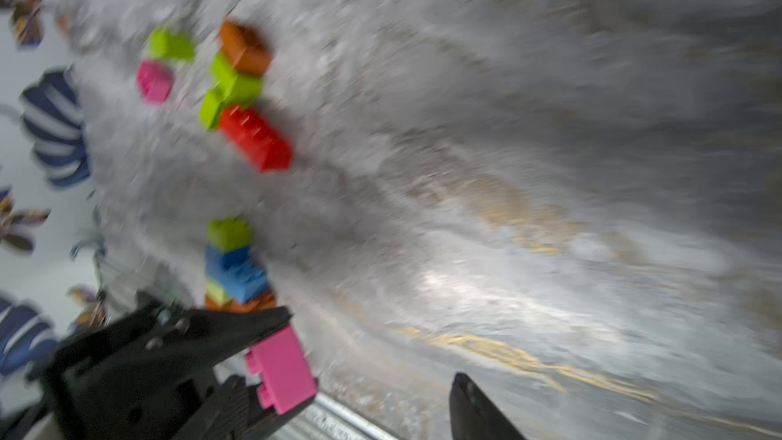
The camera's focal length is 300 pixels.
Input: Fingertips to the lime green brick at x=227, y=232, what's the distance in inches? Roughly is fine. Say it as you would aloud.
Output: nine inches
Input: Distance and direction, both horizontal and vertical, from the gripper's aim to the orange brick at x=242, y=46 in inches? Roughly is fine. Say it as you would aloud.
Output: three inches left; four inches up
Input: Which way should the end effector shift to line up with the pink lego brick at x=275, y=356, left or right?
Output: left
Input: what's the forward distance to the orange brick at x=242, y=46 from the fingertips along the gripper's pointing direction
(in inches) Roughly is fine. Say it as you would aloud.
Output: eight inches
